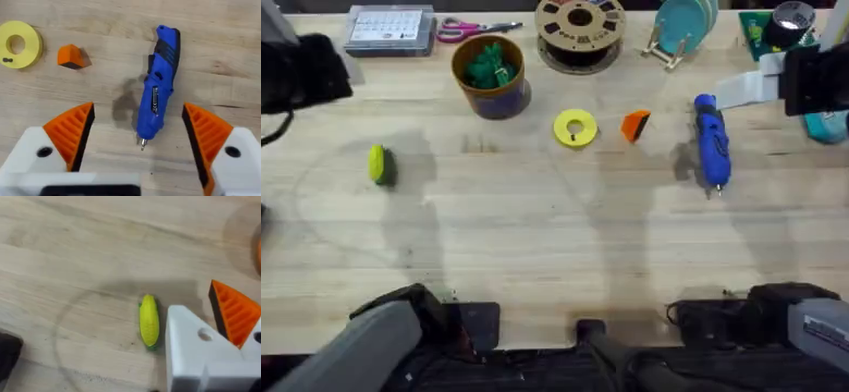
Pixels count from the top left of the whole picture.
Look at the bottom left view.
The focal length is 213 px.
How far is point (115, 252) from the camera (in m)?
0.397
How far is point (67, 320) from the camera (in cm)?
36.9
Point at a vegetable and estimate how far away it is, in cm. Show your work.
Pixel: (149, 320)
Opposite edges: (139, 322), (159, 322)
Span in the image = 159 − 139 = 20 px
True span ≈ 3.4 cm
Distance from the camera = focal length × true span / span in the image = 213 × 3.4 / 20 = 36.2 cm
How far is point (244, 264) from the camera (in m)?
0.404
